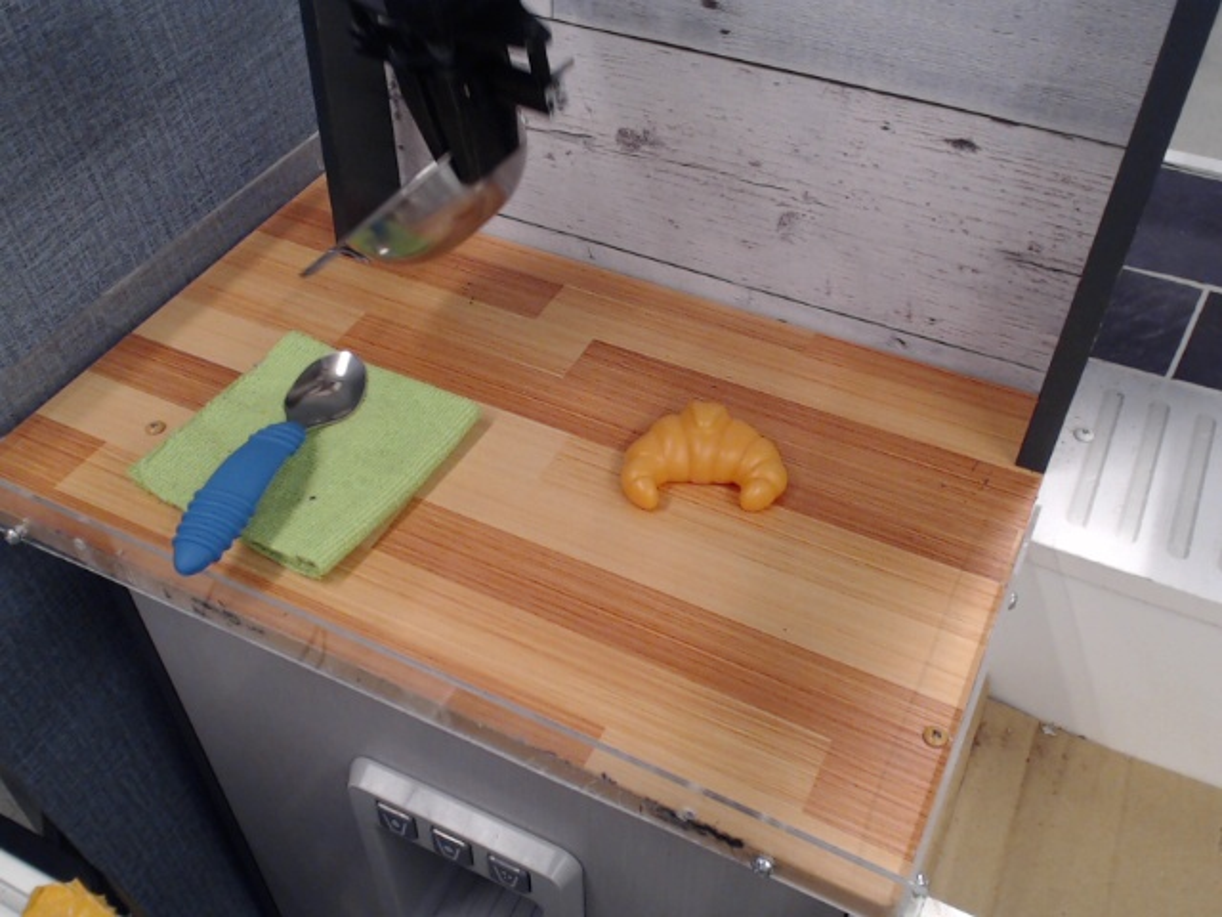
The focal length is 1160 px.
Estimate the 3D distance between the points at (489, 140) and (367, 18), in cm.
6.8
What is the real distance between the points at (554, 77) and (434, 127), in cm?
6.6
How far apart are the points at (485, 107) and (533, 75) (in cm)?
2.8
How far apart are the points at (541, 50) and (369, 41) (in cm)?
9.3
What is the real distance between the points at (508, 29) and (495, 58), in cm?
2.5
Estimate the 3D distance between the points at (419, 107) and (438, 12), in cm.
4.9
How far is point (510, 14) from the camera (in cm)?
37.8
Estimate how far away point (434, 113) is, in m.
0.426
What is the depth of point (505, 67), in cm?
39.2
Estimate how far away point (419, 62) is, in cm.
41.0
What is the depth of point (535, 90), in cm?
38.4
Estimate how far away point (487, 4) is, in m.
0.384
